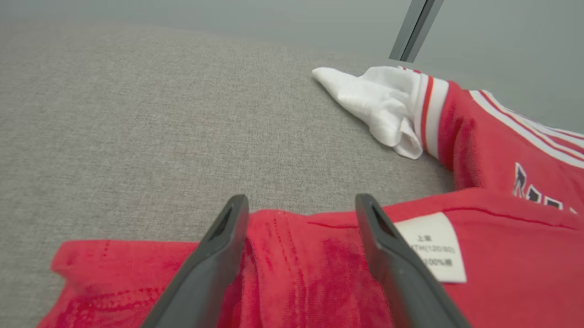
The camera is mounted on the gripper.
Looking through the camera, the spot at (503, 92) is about 30 centimetres away.
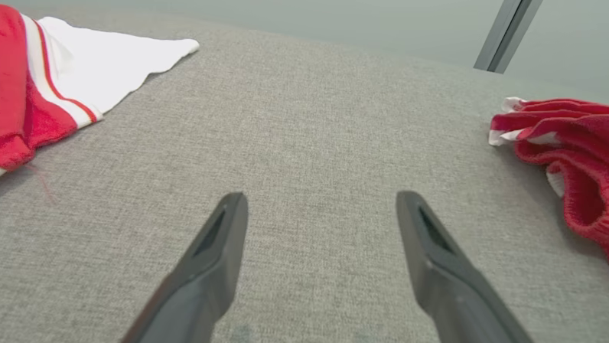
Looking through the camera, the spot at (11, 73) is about 20 centimetres away.
